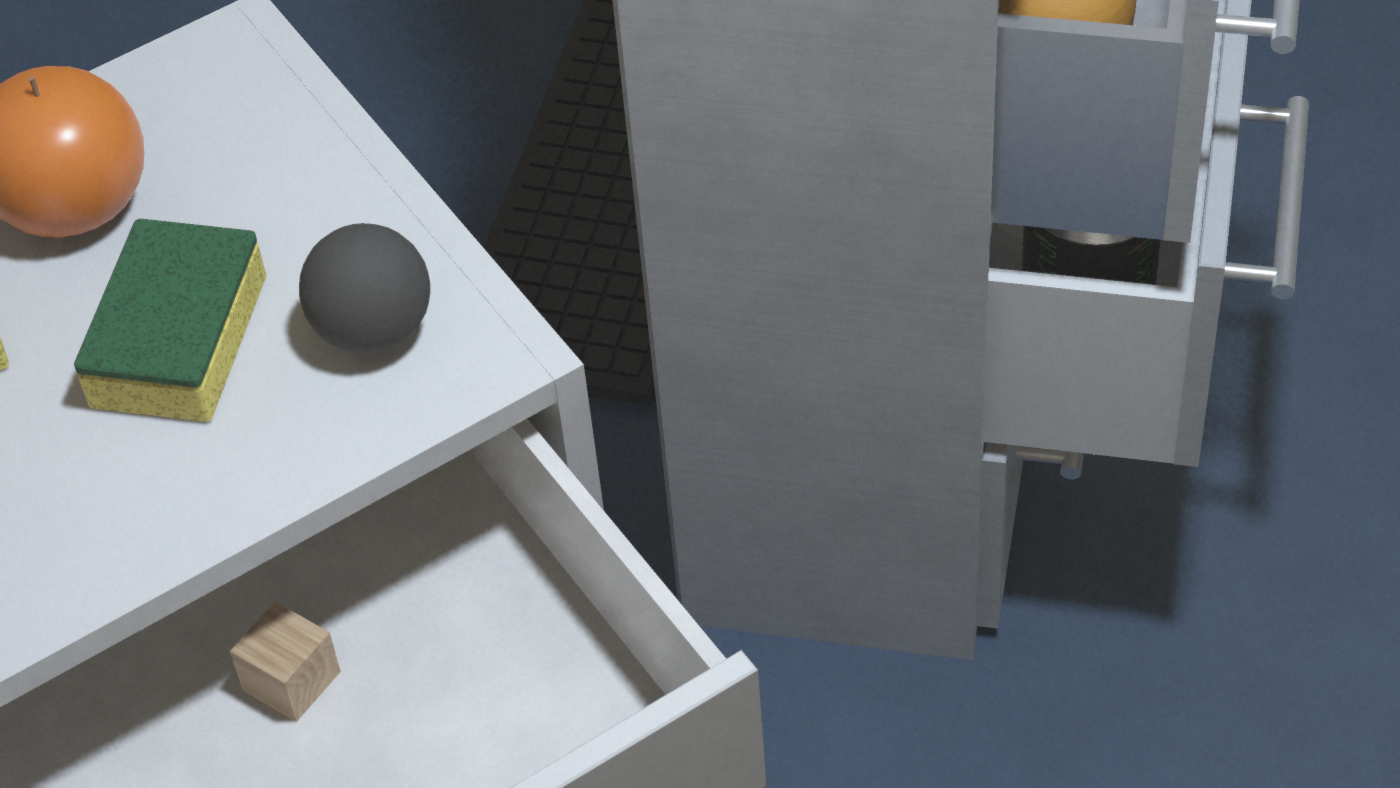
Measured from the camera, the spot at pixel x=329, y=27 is 1.87m away.
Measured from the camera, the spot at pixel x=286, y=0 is 1.89m away.
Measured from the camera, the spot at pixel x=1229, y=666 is 1.51m away.
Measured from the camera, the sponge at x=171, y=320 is 1.21m away.
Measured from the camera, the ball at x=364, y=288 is 1.19m away.
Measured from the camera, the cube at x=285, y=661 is 1.22m away.
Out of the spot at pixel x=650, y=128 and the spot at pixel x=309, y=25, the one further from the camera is the spot at pixel x=309, y=25.
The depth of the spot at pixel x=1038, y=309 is 1.32m.
